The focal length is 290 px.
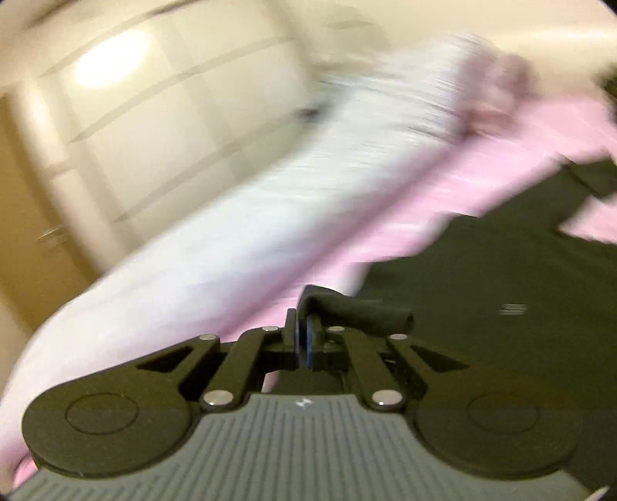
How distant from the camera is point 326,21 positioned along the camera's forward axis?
147.1cm

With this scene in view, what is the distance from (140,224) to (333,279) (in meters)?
1.47

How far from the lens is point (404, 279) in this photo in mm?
359

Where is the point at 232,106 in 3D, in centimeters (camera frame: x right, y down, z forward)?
(-43.9, -88.4, 160.2)

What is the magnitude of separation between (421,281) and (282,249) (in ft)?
0.75

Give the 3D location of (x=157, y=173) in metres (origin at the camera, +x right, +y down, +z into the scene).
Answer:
(-0.852, -0.441, 1.498)

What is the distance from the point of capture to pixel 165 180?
5.022 feet

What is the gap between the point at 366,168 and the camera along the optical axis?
0.55m

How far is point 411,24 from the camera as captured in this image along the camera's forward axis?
1.12 m

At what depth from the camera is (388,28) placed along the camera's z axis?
4.068ft

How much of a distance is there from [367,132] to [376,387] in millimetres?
803

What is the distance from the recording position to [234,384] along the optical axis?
6.6 centimetres

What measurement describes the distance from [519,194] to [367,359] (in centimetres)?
48.1

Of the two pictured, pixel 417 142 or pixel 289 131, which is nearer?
pixel 417 142

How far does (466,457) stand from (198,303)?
0.44m

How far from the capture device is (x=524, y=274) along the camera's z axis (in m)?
0.26

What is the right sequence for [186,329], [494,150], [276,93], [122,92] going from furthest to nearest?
[276,93] > [122,92] > [494,150] > [186,329]

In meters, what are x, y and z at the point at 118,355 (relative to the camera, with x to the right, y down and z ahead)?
(-0.306, 0.177, 0.383)

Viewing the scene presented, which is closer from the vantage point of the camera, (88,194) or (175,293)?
(175,293)

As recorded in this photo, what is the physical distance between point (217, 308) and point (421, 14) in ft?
5.33

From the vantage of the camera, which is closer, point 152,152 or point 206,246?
point 206,246

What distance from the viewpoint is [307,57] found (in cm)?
171.4

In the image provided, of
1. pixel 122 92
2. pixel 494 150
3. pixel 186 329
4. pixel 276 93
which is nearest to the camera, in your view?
pixel 186 329
